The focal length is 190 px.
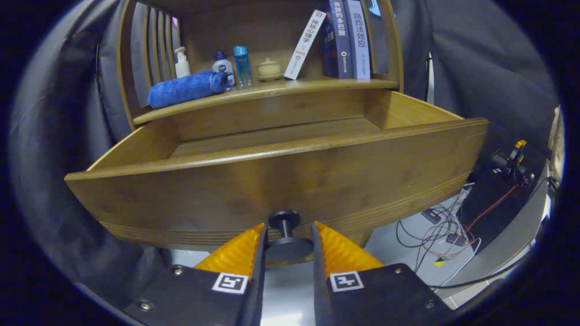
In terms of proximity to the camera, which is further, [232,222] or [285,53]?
[285,53]

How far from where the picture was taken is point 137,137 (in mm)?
246

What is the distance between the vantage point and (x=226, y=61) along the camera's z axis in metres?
0.466

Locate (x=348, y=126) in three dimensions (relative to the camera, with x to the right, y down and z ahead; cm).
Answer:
(12.7, -9.2, 39.6)

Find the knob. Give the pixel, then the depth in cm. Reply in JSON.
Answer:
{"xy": [285, 221], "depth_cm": 15.1}

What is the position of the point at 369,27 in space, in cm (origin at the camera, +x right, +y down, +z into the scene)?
(18.8, -36.3, 30.5)

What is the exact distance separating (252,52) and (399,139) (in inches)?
23.13

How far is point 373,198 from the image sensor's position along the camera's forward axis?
0.539 feet

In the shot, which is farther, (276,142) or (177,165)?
(276,142)

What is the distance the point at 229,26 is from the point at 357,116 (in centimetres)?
53.6

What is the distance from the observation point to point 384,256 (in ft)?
2.330

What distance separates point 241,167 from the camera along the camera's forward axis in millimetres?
126

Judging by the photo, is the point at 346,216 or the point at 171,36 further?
the point at 171,36

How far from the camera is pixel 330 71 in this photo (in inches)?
18.00

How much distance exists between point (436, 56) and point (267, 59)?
0.946 metres

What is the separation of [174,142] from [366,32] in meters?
0.535

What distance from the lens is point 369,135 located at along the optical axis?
0.131 metres

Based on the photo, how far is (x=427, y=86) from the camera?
0.787m
